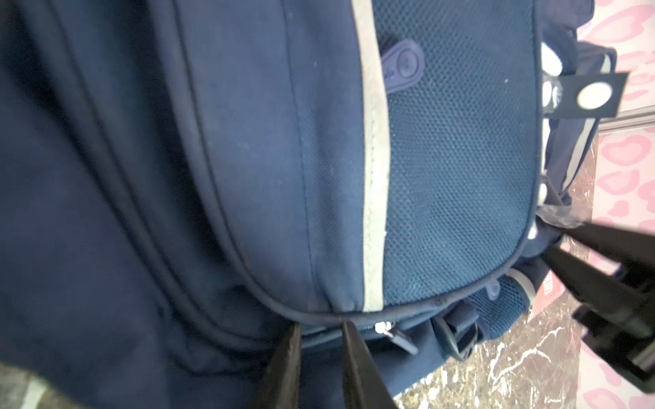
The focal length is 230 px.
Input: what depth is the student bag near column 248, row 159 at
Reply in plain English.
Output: Its depth is about 6.5 cm.
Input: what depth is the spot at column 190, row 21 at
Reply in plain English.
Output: Its depth is about 5.2 cm.
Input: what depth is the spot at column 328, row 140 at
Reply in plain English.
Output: Its depth is about 7.5 cm.
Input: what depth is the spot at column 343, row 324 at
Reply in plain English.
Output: Its depth is about 8.9 cm.
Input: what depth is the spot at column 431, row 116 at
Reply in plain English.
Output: Its depth is about 8.6 cm.
